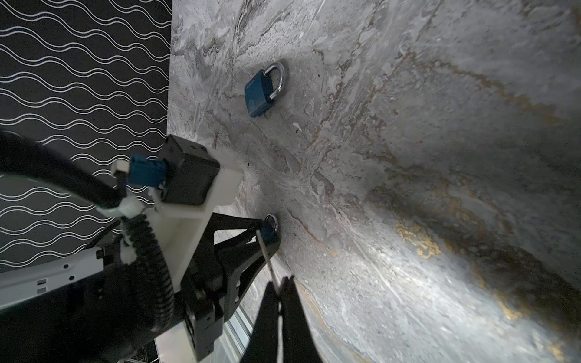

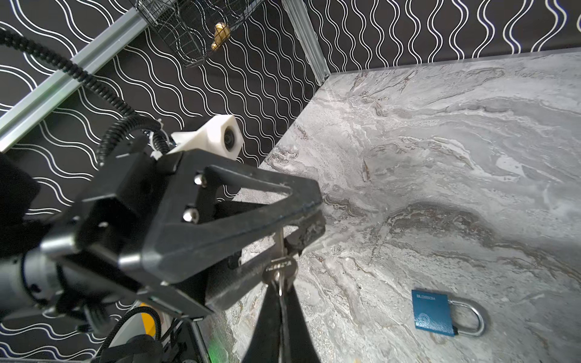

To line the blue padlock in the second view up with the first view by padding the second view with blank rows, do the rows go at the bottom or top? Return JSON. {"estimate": "bottom"}
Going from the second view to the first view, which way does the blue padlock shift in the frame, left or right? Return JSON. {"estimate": "left"}
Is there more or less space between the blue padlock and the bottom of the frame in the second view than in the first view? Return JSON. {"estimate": "less"}
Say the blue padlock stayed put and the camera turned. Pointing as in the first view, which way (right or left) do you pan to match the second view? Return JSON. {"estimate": "left"}
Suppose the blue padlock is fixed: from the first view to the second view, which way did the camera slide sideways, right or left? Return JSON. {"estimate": "left"}
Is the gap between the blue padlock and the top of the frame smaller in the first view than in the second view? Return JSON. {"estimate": "yes"}
